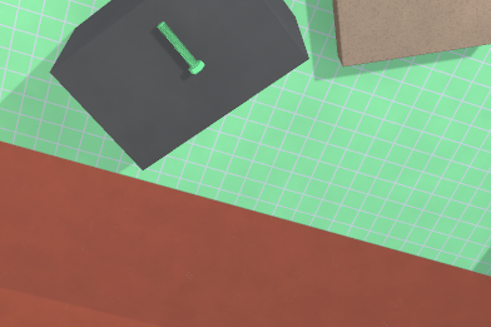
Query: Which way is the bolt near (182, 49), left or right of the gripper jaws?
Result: left
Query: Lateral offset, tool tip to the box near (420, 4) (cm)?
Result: 13.0 to the right
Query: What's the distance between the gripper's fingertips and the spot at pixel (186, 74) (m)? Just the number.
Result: 0.322
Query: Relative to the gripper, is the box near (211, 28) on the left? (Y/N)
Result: Y.
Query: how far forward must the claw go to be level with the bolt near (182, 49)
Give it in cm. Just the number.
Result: 29.9
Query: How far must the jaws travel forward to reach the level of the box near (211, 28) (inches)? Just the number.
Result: 12.1
